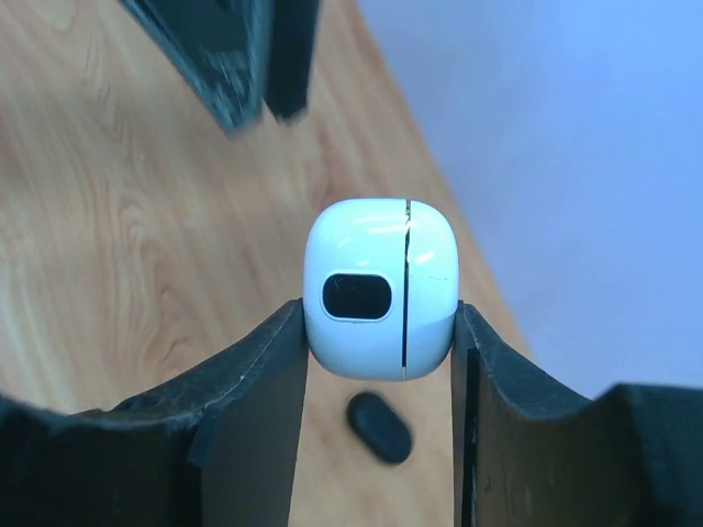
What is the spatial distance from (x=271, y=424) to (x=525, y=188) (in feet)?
1.40

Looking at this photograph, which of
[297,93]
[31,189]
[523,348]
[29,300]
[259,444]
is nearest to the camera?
[259,444]

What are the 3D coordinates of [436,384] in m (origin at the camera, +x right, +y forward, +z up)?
(0.082, 0.443, -0.115)

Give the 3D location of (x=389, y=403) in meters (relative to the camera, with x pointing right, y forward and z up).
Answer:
(0.034, 0.413, -0.123)

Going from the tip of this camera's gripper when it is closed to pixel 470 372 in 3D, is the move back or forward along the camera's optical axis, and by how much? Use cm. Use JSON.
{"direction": "back", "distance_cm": 5.6}

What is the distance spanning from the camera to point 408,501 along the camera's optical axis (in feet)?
1.28

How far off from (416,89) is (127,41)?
11.73 inches

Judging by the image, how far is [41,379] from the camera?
30.8 centimetres

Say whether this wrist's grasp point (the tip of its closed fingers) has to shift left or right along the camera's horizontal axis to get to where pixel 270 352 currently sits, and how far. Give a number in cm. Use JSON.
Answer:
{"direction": "left", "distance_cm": 2.5}

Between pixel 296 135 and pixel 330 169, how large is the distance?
4.6cm

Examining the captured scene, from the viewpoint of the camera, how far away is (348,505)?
36.7 centimetres

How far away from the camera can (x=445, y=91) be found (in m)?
0.52

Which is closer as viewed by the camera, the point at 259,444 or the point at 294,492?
the point at 259,444

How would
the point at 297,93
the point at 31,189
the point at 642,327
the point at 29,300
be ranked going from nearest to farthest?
the point at 297,93
the point at 29,300
the point at 31,189
the point at 642,327

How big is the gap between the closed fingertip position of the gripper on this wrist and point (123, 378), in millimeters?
247

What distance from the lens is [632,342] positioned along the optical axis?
420mm

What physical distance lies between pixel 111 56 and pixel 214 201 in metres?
0.15

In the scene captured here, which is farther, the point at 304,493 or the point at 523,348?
the point at 523,348

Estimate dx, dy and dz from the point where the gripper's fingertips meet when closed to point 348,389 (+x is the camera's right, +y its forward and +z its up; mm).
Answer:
(-9, 251, -89)

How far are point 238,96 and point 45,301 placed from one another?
0.824ft

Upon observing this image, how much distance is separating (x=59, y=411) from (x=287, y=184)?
0.805 feet

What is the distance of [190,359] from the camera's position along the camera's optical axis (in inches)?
13.84

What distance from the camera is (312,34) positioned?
0.21 m

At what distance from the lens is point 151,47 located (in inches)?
16.74

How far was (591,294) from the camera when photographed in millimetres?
440

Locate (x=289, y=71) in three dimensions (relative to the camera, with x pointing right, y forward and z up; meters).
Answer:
(-0.027, 0.213, 0.086)

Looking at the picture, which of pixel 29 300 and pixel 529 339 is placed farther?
pixel 529 339
